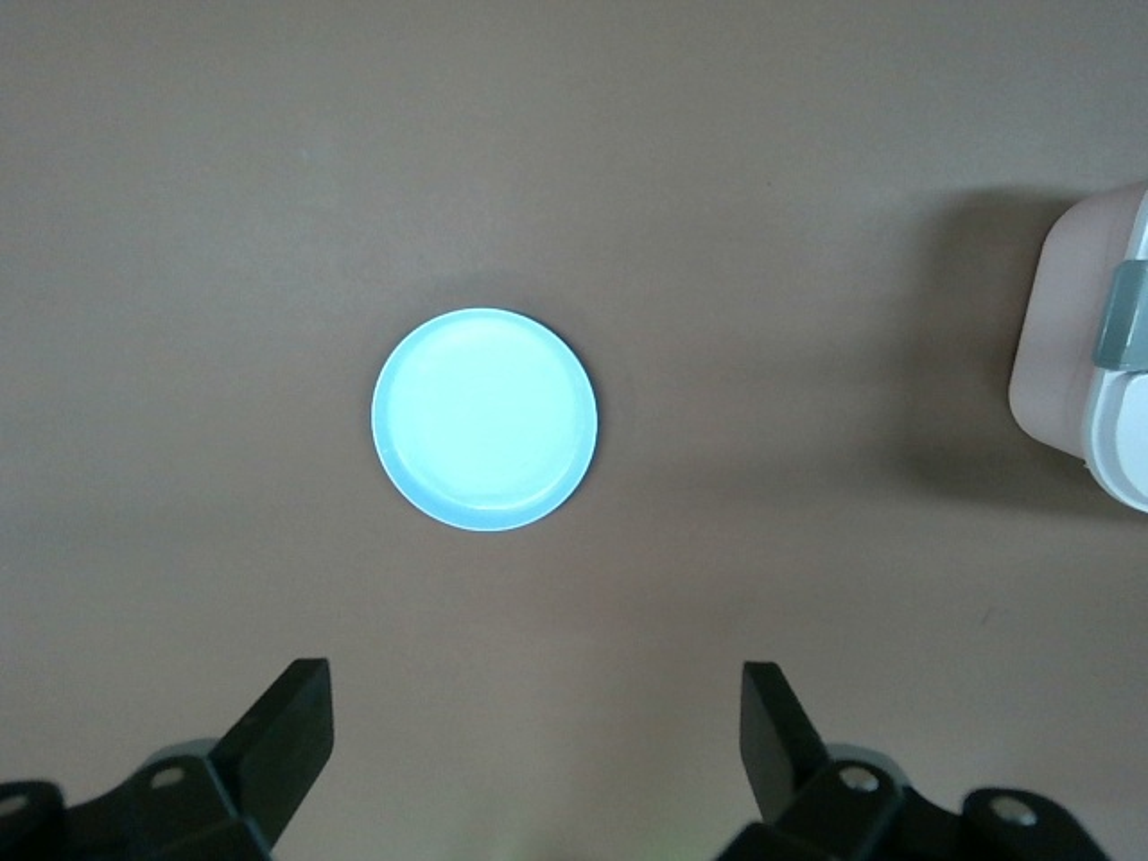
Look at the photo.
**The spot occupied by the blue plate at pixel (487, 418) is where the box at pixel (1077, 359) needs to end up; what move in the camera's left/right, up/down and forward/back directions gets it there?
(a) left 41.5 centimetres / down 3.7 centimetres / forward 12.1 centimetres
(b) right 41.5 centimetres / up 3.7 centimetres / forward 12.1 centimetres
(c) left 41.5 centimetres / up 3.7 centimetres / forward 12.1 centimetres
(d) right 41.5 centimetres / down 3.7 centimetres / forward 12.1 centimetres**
(a)

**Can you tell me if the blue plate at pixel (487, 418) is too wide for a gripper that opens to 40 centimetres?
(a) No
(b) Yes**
(a)

